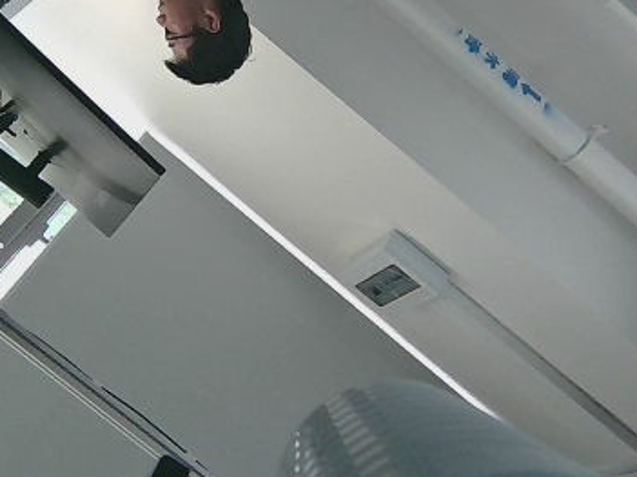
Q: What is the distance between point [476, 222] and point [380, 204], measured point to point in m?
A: 0.31 m.
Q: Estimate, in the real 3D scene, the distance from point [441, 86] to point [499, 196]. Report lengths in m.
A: 0.37 m.
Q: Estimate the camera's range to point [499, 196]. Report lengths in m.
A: 2.58 m.
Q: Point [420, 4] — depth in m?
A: 2.52 m.
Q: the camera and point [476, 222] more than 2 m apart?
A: Yes.
